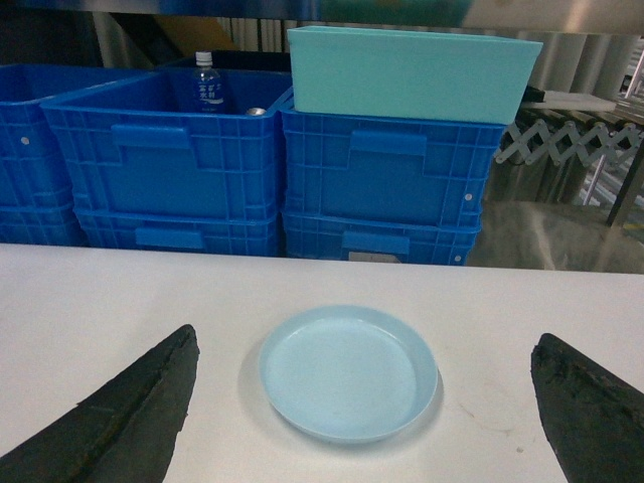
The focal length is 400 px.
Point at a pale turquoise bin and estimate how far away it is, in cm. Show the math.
Pixel: (408, 70)
Edges: (292, 67), (528, 82)
Size in the image = sqrt((528 - 292)^2 + (82 - 67)^2) = 236 px
True size ≈ 30.3 cm
Distance = focal length * true size / size in the image = 400 * 30.3 / 236 = 51.4 cm
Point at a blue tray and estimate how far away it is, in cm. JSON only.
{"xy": [348, 372], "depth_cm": 42.8}
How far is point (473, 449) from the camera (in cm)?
35.8
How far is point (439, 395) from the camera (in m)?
0.407
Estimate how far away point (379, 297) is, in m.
0.547
